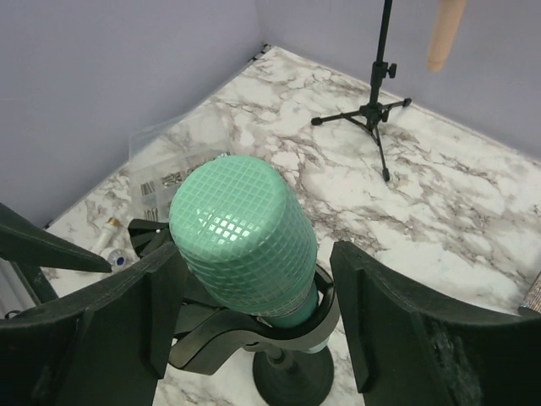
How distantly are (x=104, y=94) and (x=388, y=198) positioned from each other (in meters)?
0.56

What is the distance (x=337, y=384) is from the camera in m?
0.43

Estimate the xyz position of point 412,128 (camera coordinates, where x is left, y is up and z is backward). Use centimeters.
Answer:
(-26.7, 14.6, -62.9)

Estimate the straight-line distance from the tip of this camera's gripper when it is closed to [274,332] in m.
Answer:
0.05

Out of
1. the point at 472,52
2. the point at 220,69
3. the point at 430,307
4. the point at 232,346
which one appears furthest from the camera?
the point at 220,69

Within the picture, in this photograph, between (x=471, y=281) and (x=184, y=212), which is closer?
(x=184, y=212)

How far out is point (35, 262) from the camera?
19.9 centimetres

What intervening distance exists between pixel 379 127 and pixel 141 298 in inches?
24.56

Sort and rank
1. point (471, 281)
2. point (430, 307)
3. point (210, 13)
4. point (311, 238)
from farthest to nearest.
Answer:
point (210, 13) > point (471, 281) > point (311, 238) > point (430, 307)

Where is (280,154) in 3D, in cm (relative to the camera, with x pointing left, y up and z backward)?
(-1.5, 9.8, -64.5)

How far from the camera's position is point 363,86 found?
2.313 ft

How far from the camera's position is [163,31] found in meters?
0.65

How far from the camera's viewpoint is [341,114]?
62.3cm

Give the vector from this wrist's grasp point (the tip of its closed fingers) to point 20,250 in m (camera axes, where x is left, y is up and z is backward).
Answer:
(0.139, -0.007, -0.040)

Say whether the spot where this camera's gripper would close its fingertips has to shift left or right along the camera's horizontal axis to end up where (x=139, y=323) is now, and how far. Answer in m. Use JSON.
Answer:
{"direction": "left", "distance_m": 0.032}

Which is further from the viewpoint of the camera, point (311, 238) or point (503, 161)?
point (503, 161)

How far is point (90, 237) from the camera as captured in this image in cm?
61.4

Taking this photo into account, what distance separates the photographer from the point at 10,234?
17.7 centimetres

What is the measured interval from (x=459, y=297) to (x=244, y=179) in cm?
48.0

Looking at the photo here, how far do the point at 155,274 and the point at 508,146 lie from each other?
66.3 centimetres

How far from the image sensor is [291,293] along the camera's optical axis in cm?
11.0

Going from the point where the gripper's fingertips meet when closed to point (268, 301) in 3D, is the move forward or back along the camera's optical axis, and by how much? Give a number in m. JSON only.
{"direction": "back", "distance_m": 0.043}

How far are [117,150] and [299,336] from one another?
0.67 m

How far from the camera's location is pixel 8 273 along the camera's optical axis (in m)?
0.60

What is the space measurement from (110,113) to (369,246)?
554 mm

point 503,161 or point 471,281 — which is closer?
point 471,281

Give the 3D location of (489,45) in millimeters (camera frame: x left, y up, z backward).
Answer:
(-325, 239, -492)
